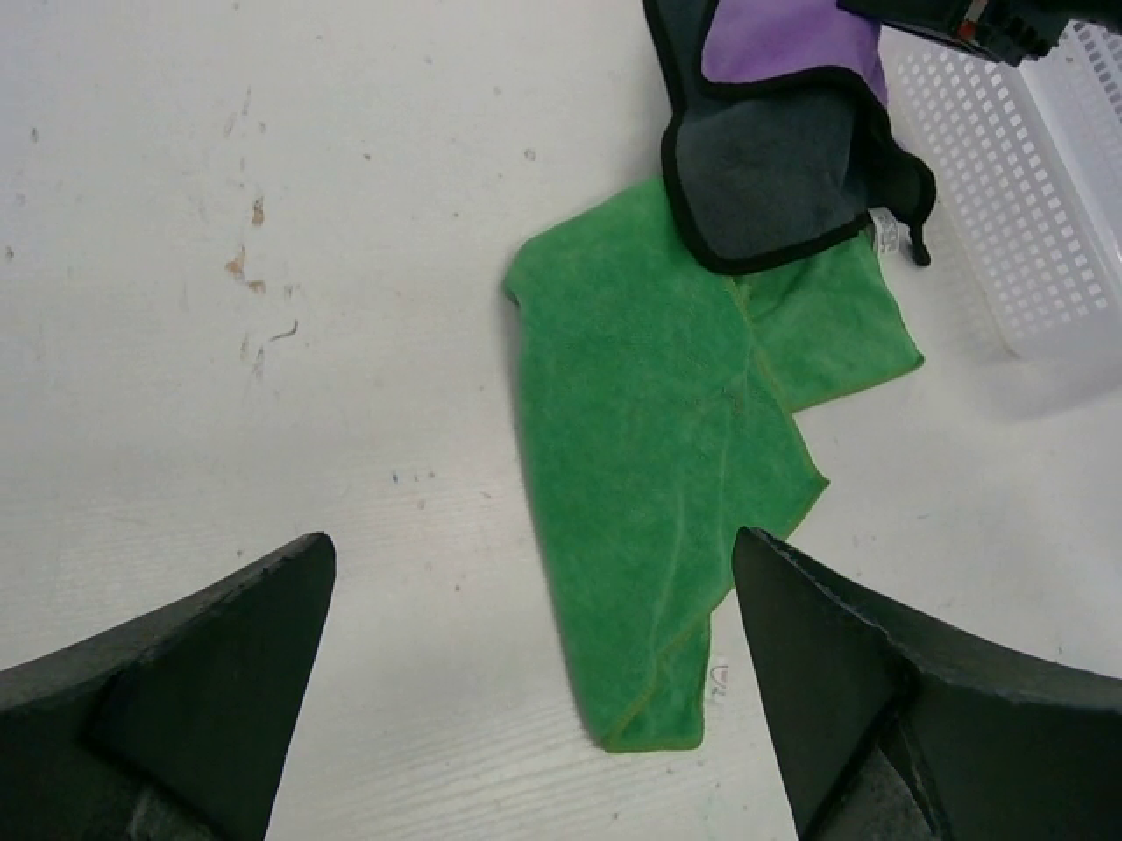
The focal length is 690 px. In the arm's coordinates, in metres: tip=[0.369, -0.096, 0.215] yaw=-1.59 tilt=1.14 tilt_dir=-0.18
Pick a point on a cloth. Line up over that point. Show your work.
Cloth: pixel (777, 162)
Where the gripper would land: (414, 583)
Offset right in the picture: about 0.205 m
Offset up in the picture: about 0.263 m
Picture right, in the arm's axes = (cos(yaw), sin(yaw)) = (cos(-1.59), sin(-1.59)) = (-0.019, -1.000)
Picture up, in the arm's axes = (-sin(yaw), cos(yaw)) = (1.000, -0.019)
Move = offset right * picture right + offset up * picture up = 0.205 * (-0.019, -1.000) + 0.263 * (1.000, -0.019) = (0.259, -0.210) m
New position = tip + move = (0.369, -0.096) + (0.259, -0.210) = (0.628, -0.306) m
Length of the move = sqrt(0.259^2 + (-0.210)^2) = 0.333 m
Lined up to begin with (within 0.02 m)? 0.333 >= 0.02, so no
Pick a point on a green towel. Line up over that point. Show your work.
Green towel: pixel (663, 445)
Where the gripper would land: (414, 583)
Offset right in the picture: about 0.134 m
Offset up in the picture: about 0.079 m
Picture right, in the arm's axes = (cos(yaw), sin(yaw)) = (cos(-1.59), sin(-1.59)) = (-0.019, -1.000)
Picture up, in the arm's axes = (-sin(yaw), cos(yaw)) = (1.000, -0.019)
Move = offset right * picture right + offset up * picture up = 0.134 * (-0.019, -1.000) + 0.079 * (1.000, -0.019) = (0.076, -0.136) m
New position = tip + move = (0.369, -0.096) + (0.076, -0.136) = (0.445, -0.232) m
Length of the move = sqrt(0.076^2 + (-0.136)^2) = 0.156 m
Lined up to begin with (within 0.02 m)? 0.156 >= 0.02, so no
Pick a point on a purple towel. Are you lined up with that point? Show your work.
Purple towel: pixel (761, 39)
Where the gripper would land: (414, 583)
Offset right in the picture: about 0.190 m
Offset up in the picture: about 0.340 m
Picture right, in the arm's axes = (cos(yaw), sin(yaw)) = (cos(-1.59), sin(-1.59)) = (-0.019, -1.000)
Picture up, in the arm's axes = (-sin(yaw), cos(yaw)) = (1.000, -0.019)
Move = offset right * picture right + offset up * picture up = 0.190 * (-0.019, -1.000) + 0.340 * (1.000, -0.019) = (0.336, -0.196) m
New position = tip + move = (0.369, -0.096) + (0.336, -0.196) = (0.705, -0.292) m
Length of the move = sqrt(0.336^2 + (-0.196)^2) = 0.389 m
Lined up (within 0.02 m)? 0.389 >= 0.02, so no
